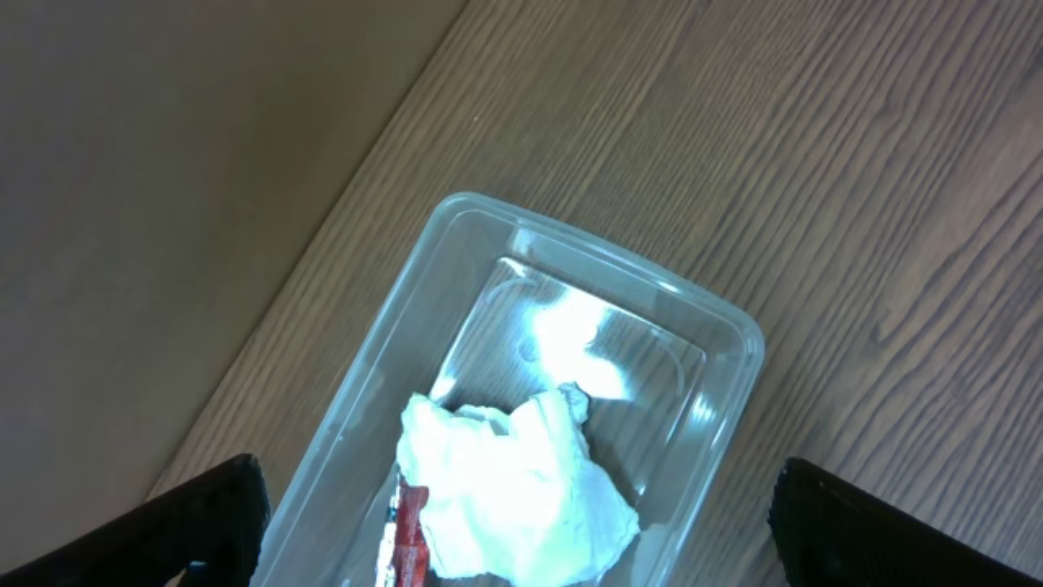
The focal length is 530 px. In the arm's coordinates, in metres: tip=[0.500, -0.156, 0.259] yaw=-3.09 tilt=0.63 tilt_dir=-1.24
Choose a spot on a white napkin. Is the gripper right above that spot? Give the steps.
White napkin: at (527, 514)
Where the gripper would land: (597, 414)
Gap right in the picture ~ -0.040 m
Gap up in the picture ~ -0.057 m
Picture right, in the arm's axes = (cos(yaw), sin(yaw)) = (cos(-3.09), sin(-3.09)) = (-0.999, -0.052)
Picture up, in the arm's axes = (-sin(yaw), cos(yaw)) = (0.052, -0.999)
Move = gap right * picture right + gap up * picture up = -0.040 * (-0.999, -0.052) + (-0.057) * (0.052, -0.999) = (0.037, 0.059) m
Goal = tip + move = (0.500, -0.156) + (0.037, 0.059) = (0.537, -0.097) m
Length of the move = sqrt(0.037**2 + 0.059**2) = 0.070 m
Lined up (within 0.02 m)? 0.070 >= 0.02, so no
